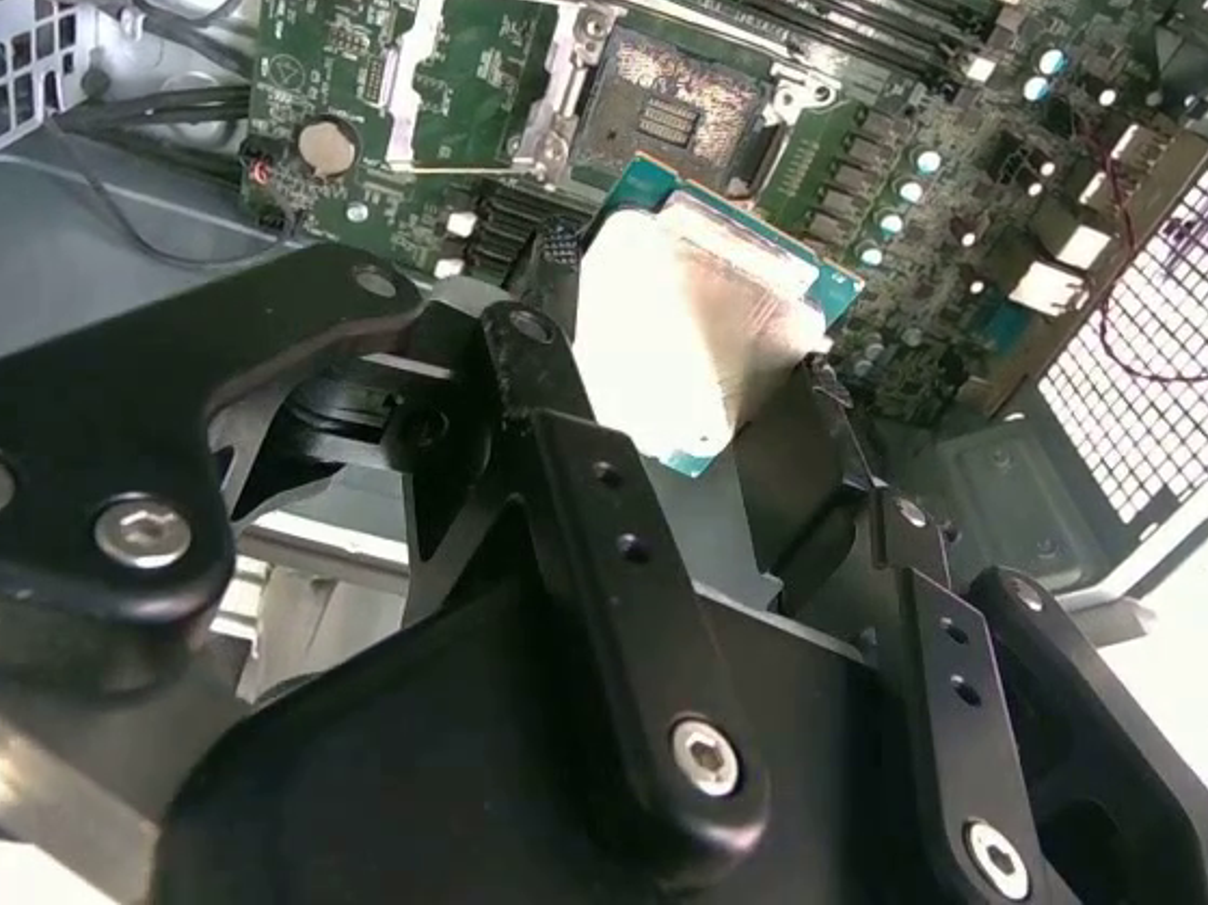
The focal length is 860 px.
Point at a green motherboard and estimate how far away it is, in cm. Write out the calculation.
Location: (893, 61)
Opposite edges: (249, 146), (1161, 146)
Size in pixels = 1161 - 249 = 912 px
Actual size ≈ 31.8 cm
Distance = focal length * actual size / size in pixels = 860 * 31.8 / 912 = 30.0 cm
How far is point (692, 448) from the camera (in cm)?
16.0
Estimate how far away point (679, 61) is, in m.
0.29
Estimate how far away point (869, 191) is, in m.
0.32
